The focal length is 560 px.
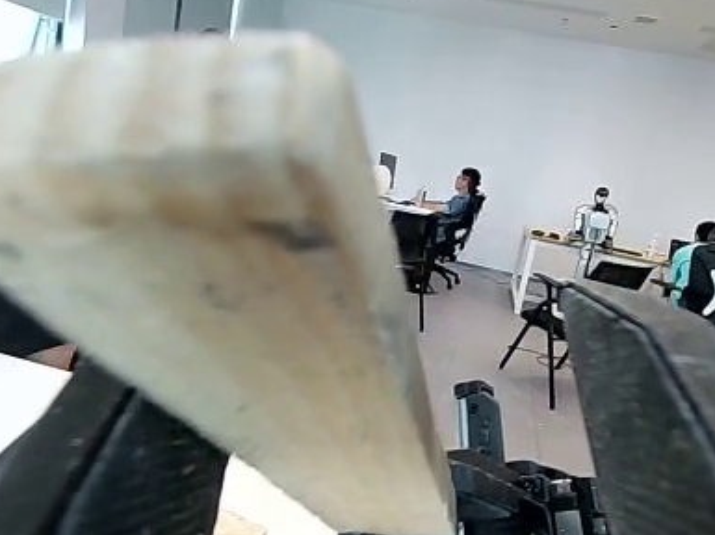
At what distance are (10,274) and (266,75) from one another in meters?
0.030

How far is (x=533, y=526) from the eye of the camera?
171mm

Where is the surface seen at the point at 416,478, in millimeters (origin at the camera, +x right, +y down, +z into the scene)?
(10, 35, 93)

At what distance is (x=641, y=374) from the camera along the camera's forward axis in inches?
2.61

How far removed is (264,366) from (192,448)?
16 millimetres

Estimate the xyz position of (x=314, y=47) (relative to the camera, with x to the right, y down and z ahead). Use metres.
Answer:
(-0.004, -0.019, 0.049)

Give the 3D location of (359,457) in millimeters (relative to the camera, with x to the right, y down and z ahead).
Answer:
(0, 28, 82)

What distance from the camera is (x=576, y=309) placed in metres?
0.085

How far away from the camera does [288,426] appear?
0.074 m

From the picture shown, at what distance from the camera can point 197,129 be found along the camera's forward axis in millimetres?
45

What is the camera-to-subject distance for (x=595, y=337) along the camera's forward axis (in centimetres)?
7.8

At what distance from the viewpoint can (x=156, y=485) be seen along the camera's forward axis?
0.064m

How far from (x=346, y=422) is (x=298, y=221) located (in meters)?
0.034

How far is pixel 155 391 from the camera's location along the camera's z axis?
0.213 feet

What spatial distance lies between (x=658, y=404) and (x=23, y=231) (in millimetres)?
67

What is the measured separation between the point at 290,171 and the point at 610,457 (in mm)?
60

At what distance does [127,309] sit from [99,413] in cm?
1.3

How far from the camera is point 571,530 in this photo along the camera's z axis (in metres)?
0.171
